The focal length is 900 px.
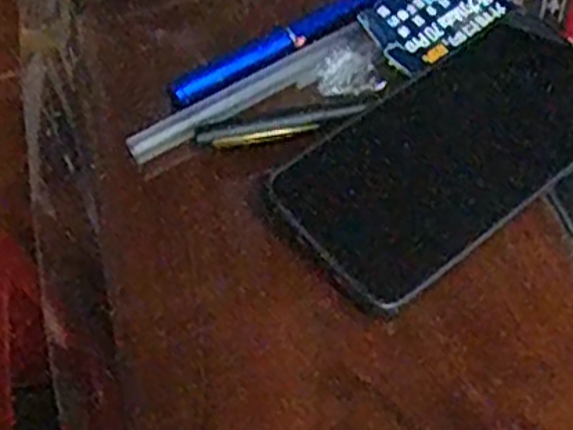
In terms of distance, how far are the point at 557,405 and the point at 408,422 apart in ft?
0.176

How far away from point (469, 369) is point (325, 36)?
0.191m

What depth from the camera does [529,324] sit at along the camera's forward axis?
1.097ft

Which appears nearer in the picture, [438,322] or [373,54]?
[438,322]

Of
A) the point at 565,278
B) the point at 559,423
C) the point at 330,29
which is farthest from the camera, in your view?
the point at 330,29

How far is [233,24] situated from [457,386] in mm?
271

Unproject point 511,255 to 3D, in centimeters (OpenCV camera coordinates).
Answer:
(8.9, 1.6, 35.2)

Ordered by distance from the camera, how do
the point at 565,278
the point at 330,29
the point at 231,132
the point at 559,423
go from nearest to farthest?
the point at 559,423 < the point at 565,278 < the point at 231,132 < the point at 330,29

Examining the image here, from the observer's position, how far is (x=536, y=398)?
315 mm

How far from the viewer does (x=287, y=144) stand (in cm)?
39.4

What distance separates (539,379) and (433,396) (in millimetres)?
39

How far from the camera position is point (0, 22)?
69.7cm

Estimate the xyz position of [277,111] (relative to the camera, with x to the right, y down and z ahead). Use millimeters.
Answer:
(-4, -47, 409)

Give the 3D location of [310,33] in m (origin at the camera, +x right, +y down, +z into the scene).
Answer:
(0.012, -0.089, 0.442)

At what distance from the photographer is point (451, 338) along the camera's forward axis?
332 millimetres

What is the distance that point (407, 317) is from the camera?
338mm

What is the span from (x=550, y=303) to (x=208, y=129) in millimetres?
165

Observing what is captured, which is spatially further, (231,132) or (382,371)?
(231,132)

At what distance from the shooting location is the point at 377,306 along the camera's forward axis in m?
0.340

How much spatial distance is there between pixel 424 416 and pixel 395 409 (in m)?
0.011

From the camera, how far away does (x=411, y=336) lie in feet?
1.094

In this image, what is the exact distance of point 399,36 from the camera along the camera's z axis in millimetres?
416

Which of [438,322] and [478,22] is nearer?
[438,322]
